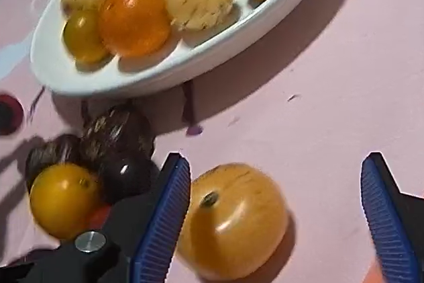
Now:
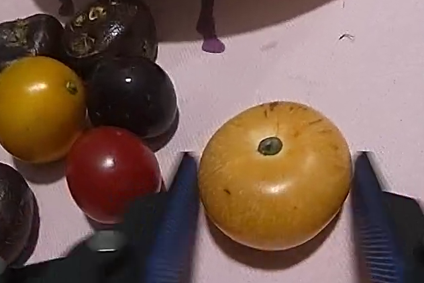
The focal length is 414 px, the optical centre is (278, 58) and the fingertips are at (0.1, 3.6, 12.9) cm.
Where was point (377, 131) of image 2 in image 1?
[320, 172]
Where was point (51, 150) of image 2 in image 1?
[78, 229]
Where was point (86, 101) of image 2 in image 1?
[98, 191]
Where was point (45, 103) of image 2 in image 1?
[66, 195]
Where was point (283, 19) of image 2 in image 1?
[247, 94]
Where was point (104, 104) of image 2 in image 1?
[109, 191]
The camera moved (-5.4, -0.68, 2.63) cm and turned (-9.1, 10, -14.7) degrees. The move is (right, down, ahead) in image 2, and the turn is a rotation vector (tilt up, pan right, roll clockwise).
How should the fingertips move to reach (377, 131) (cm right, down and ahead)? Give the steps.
In image 1: (320, 172)
Lens distortion: small
With the camera's turn undone = (320, 172) rotated by (9.1, -10, 14.7) degrees = (227, 102)
Shift in x = 227 − 377 = -150 px
Pixels from centre = 227 − 278 = -51 px
Depth = (focal length × move right − pixels from centre × move ahead) ÷ shift = (414 × (-5.4) − (-51) × 2.63) ÷ (-150) = (-2235.6 − (-134.13)) ÷ (-150) = -2101.47 ÷ (-150) = 14.0 cm
Right of the camera ≈ 3.5 cm
Down from the camera ≈ 2.6 cm
From the fingertips = (right, down, depth) − fingertips = (3.5, 2.6, 14.0) − (0.1, 3.6, 12.9) = (3.4, -1.0, 1.1) cm
Would the fingertips close on that exact spot? maybe
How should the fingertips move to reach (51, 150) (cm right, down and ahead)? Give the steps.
In image 1: (78, 229)
Lens distortion: too large to triangulate
Estimated depth ≈ 12.3 cm
Right of the camera ≈ -7.7 cm
Down from the camera ≈ 3.1 cm
From the fingertips = (right, down, depth) − fingertips = (-7.7, 3.1, 12.3) − (0.1, 3.6, 12.9) = (-7.8, -0.5, -0.6) cm
Would the fingertips close on that exact spot? no
